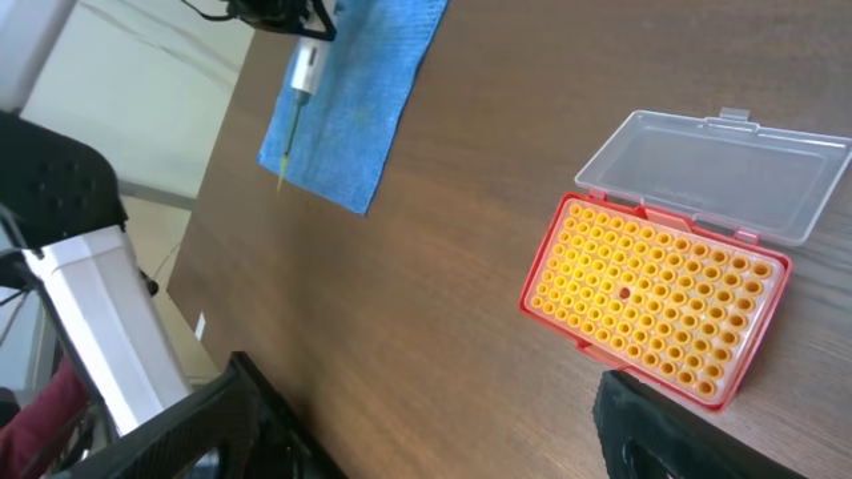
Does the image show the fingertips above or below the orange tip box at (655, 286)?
below
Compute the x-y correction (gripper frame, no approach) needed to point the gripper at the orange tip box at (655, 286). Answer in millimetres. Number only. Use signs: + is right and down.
125, 61
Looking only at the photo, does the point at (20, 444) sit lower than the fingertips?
yes
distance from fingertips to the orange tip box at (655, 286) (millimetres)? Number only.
190
